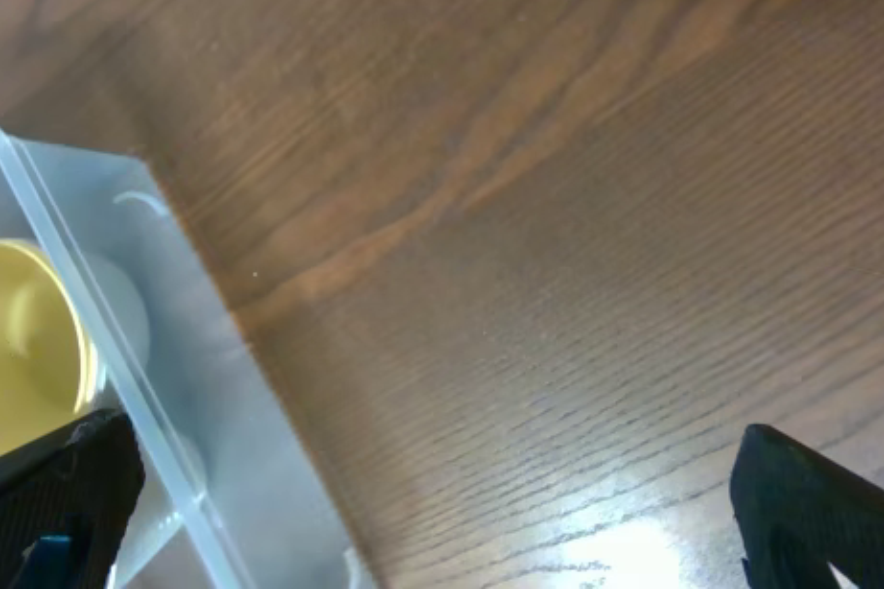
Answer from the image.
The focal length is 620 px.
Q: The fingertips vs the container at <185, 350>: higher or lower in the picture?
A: Lower.
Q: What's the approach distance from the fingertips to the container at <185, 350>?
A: 23 cm.
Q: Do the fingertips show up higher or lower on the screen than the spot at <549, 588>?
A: Higher.
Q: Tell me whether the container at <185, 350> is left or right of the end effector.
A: Left.
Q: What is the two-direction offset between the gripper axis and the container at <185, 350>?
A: 14 cm to the left / 14 cm down.
